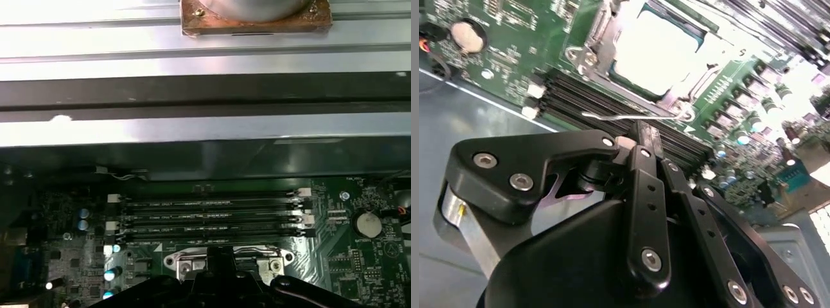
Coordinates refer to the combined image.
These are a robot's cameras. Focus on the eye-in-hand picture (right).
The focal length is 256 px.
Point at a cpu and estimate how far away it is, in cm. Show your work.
Location: (656, 50)
Opposite edges: (622, 35), (687, 74)
Apparent size = sqrt((687 - 622)^2 + (74 - 35)^2) = 76 px
Real size: about 4.8 cm
Depth = focal length * real size / apparent size = 256 * 4.8 / 76 = 16.2 cm
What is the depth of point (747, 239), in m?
0.100
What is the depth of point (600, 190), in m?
0.115
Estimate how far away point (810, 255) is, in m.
0.181
